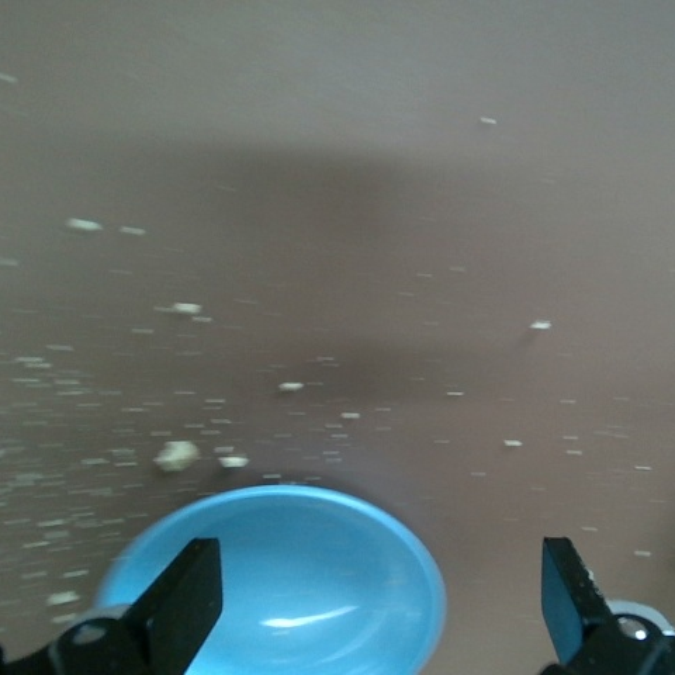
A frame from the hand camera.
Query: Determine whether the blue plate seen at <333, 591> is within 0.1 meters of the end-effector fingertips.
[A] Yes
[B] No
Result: B
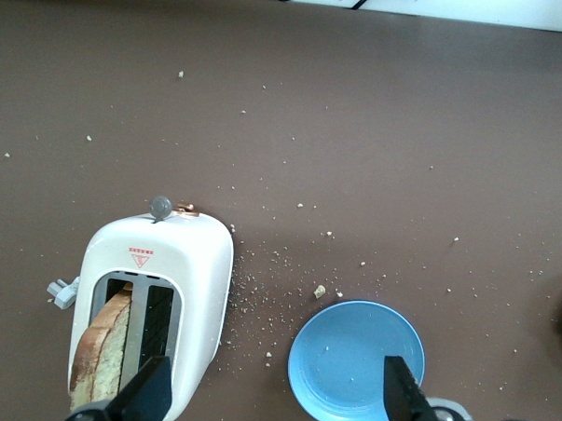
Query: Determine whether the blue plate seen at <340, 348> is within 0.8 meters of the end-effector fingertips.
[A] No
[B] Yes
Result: B
